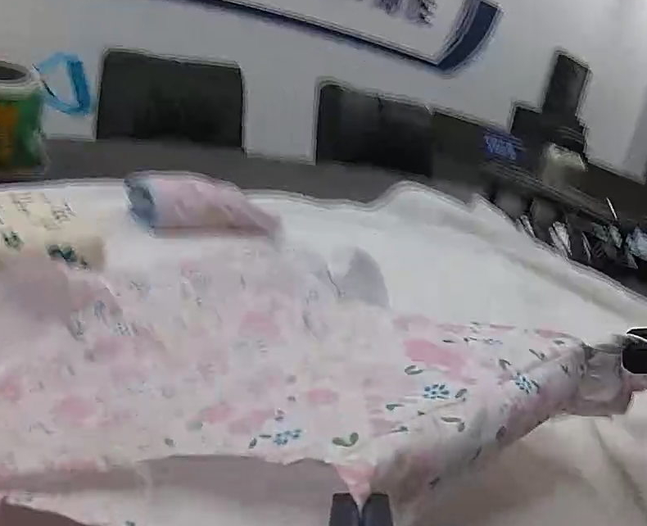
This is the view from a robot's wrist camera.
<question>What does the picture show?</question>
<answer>A pink-and-white floral cloth is spread over a white covering, held by grippers, with rolled cloths and dark chairs or screens behind it.</answer>
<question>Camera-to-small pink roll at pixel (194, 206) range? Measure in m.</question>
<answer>0.66 m, roughly.</answer>
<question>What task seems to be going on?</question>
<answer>Grippers seem to be spreading or folding a floral cloth.</answer>
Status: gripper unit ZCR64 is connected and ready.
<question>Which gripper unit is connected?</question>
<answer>ZCR64</answer>
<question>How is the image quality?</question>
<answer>Soft and somewhat blurry</answer>
